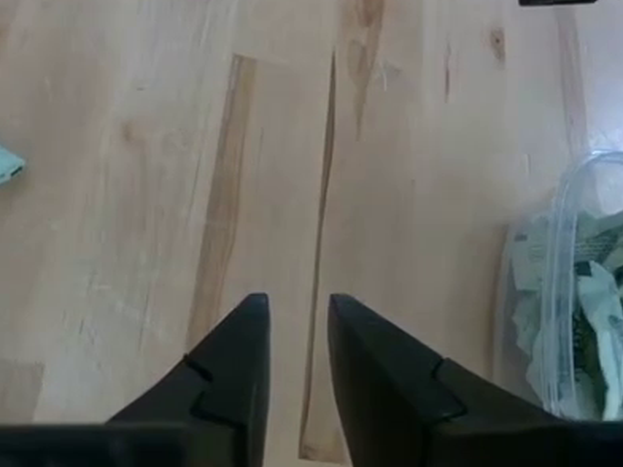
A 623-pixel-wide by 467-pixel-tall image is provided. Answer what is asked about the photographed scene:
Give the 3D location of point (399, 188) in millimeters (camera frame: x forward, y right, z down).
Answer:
(221, 36, -19)

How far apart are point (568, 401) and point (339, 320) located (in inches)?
4.06

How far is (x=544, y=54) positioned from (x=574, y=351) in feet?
0.53

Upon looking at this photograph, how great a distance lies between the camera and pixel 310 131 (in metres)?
0.22

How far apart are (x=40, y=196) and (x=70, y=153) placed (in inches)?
0.77

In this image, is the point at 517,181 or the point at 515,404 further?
the point at 517,181

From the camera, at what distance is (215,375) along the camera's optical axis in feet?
0.23

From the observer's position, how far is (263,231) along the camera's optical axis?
0.20 metres

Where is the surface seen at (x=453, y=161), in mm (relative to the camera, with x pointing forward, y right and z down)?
(234, 62, -32)

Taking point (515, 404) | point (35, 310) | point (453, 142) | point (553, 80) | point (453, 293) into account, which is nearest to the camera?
point (515, 404)

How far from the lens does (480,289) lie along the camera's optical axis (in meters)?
0.22

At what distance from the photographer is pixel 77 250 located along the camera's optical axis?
0.17 m

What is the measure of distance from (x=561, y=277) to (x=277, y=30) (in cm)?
15.0

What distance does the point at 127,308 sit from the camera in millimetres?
173

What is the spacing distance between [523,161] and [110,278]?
0.614ft

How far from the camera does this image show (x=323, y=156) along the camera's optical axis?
21.5cm

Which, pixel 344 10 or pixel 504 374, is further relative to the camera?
pixel 344 10

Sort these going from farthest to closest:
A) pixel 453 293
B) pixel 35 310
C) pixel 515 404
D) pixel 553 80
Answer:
pixel 553 80 > pixel 453 293 > pixel 35 310 > pixel 515 404

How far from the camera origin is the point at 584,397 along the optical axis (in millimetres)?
177

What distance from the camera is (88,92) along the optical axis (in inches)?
7.53

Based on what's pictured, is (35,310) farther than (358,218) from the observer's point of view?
No

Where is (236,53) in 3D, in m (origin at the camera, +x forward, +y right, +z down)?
(0.217, -0.032, -0.076)
